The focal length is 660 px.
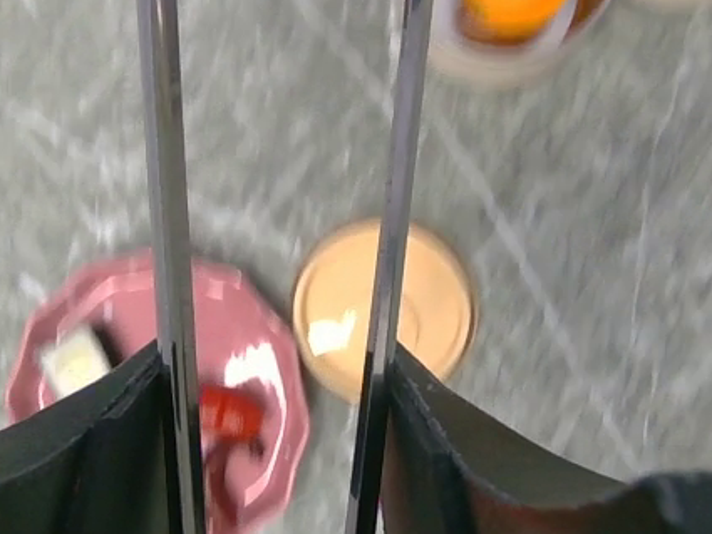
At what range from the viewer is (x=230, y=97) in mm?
417

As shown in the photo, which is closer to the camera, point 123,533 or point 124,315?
point 123,533

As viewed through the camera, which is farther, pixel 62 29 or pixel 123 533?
pixel 62 29

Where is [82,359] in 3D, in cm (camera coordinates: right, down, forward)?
(-16.7, 5.6, 38.8)

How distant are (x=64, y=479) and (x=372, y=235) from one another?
0.333m

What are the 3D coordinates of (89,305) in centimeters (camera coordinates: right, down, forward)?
(-17.1, 2.5, 40.9)

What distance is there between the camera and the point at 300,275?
403mm

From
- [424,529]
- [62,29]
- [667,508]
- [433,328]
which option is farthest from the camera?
[62,29]

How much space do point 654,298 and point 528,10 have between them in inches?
7.15

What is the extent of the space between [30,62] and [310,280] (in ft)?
0.802

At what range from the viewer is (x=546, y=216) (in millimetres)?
402

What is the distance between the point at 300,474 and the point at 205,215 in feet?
0.576

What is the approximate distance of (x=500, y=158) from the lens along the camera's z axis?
0.405 metres

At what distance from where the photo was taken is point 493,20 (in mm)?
373

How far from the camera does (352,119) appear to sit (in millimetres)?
411

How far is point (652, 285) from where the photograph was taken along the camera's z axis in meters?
0.397

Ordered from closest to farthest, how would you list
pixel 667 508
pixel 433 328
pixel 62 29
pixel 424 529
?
pixel 667 508, pixel 424 529, pixel 433 328, pixel 62 29

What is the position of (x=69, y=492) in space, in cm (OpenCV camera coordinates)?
(-3.2, 2.5, 7.1)

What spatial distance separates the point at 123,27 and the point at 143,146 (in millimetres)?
81

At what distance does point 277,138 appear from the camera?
1.361ft

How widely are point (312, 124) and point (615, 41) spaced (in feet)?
0.617

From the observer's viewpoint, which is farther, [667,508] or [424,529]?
[424,529]

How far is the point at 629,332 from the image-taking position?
15.66 inches
